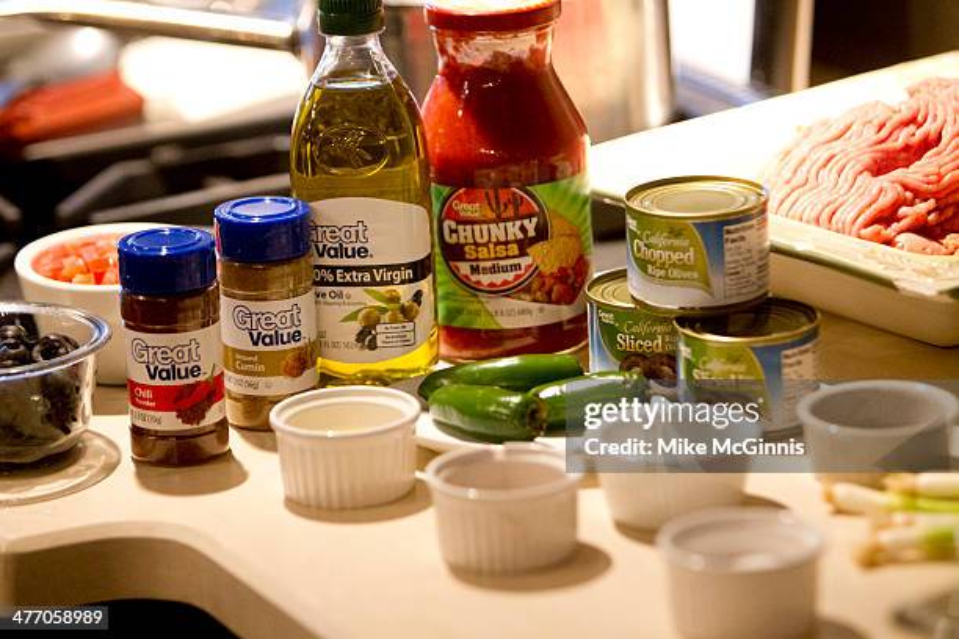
Operator: Please tell me the depth of the white ceramic dish located at [82, 293] as seen from the camera.
Robot: Roughly 1.3 m.
Operator: What is the distance between the camera and the cumin spice bottle located at [265, 304]?
Robot: Roughly 1.2 m.
Operator: How far into the scene is the chili powder spice bottle located at [173, 346], counting from the camera?
Robot: Roughly 1.2 m.
Operator: Need depth of pixel [378, 263] from the camera.
Robot: Roughly 1.3 m.
Operator: Please tell me the depth of pixel [425, 190] as seen from the camera.
Robot: Roughly 1.3 m.
Operator: For this image, is the can lid located at [698, 198] less than 3 m away from the camera?
Robot: Yes.
